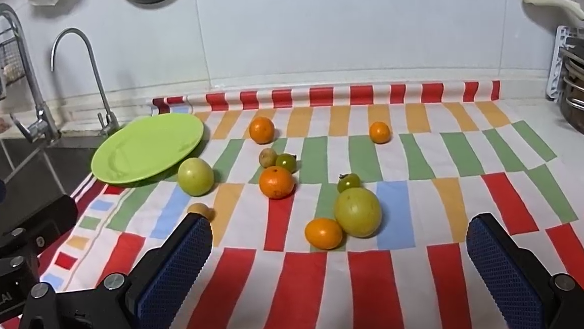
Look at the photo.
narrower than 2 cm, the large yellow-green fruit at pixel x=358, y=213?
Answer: no
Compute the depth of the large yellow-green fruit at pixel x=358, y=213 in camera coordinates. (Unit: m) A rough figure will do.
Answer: 0.29 m.
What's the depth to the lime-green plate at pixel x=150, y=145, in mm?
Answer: It's roughly 486 mm from the lens.
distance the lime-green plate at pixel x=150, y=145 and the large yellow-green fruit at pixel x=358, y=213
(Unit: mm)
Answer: 408 mm
